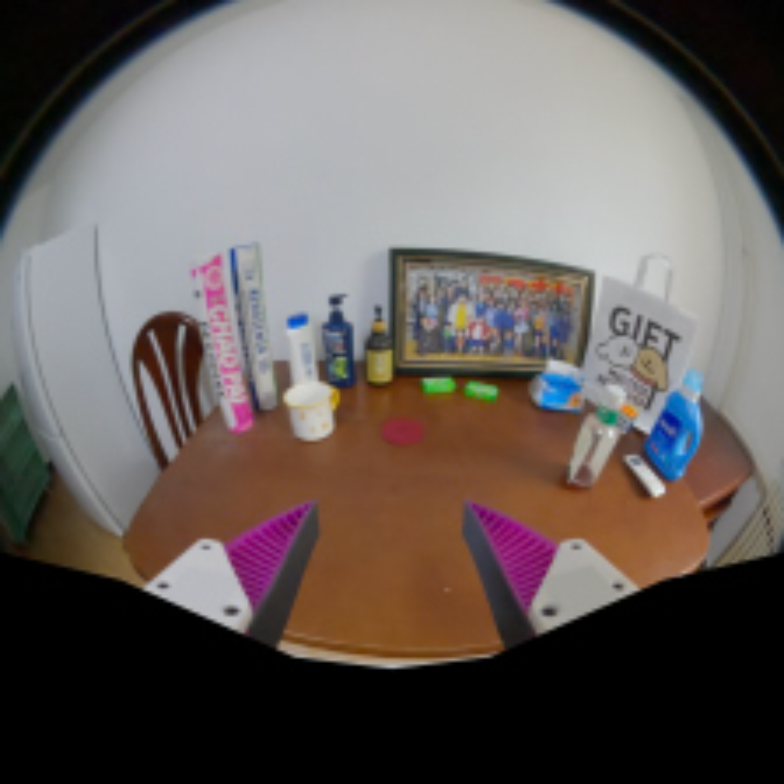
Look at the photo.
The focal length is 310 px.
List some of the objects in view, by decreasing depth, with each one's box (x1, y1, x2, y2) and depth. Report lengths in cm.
1. brown wooden chair: [133, 312, 203, 469]; 79.1 cm
2. framed group photo: [388, 248, 595, 378]; 78.7 cm
3. green small box: [466, 382, 497, 402]; 74.4 cm
4. dark blue pump bottle: [322, 294, 357, 388]; 71.4 cm
5. blue tissue pack: [528, 368, 584, 413]; 68.1 cm
6. white mug: [284, 382, 340, 441]; 64.3 cm
7. red round coaster: [382, 420, 424, 444]; 63.3 cm
8. pink cylindrical tube: [192, 256, 252, 434]; 53.0 cm
9. clear plastic bottle: [567, 385, 626, 486]; 42.0 cm

